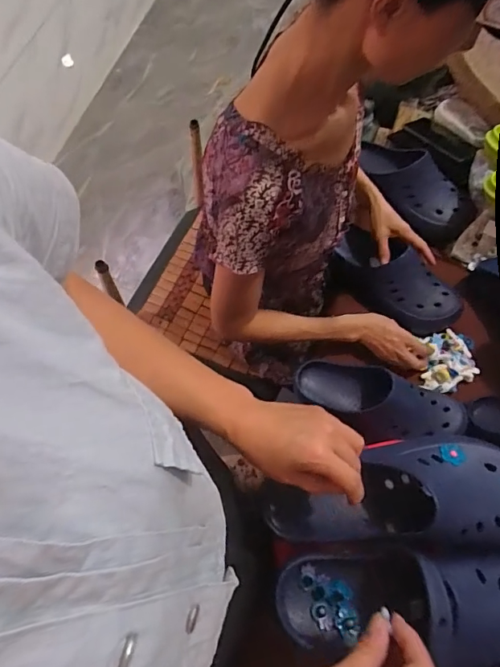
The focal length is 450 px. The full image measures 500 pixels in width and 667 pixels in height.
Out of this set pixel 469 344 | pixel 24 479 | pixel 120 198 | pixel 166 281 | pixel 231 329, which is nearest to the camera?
pixel 24 479

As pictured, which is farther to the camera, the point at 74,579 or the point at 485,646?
the point at 485,646

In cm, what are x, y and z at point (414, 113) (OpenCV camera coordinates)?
(38.6, -51.7, 106.8)

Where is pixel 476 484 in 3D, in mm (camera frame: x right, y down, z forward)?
(235, 158, 473)

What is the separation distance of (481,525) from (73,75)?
96.58 inches

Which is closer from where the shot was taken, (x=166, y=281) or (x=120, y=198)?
(x=166, y=281)

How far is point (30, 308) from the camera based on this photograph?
0.658 ft

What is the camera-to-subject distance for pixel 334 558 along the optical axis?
47.2 cm

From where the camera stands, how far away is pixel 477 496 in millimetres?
467

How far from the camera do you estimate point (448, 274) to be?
3.074ft

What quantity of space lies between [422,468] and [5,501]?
0.416 m

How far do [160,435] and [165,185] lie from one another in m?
1.724

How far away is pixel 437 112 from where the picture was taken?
3.308 feet

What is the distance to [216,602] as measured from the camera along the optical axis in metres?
0.296

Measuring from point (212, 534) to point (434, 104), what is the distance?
42.84 inches

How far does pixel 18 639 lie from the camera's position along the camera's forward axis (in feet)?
0.512

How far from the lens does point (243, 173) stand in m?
0.529

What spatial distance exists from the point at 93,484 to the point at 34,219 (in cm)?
15.6

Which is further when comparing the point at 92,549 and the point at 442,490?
the point at 442,490

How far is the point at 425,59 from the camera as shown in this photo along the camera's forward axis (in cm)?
47.1

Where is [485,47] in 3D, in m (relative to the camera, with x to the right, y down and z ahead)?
(0.560, -0.682, 1.082)

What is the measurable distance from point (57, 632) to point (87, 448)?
0.067m

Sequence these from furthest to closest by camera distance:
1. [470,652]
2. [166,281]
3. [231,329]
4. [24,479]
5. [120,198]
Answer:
[120,198]
[166,281]
[231,329]
[470,652]
[24,479]
